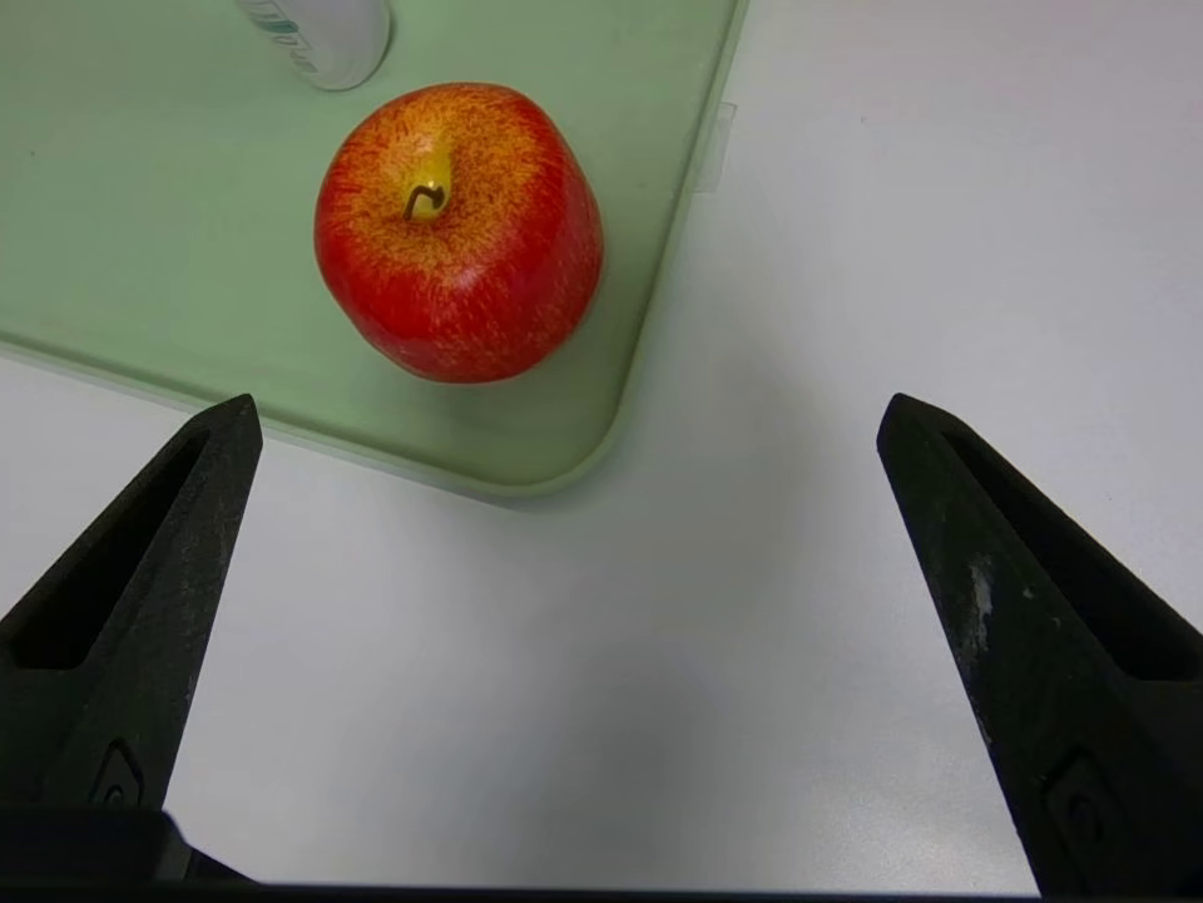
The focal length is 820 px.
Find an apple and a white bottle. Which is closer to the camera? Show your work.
Apple: at (459, 217), depth ~ 20.0 cm
White bottle: at (336, 52), depth ~ 28.6 cm
Compare the depths: 20.0 < 28.6
Answer: apple
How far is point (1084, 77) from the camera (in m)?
0.225
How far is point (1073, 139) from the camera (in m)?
0.224
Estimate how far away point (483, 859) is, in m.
0.241
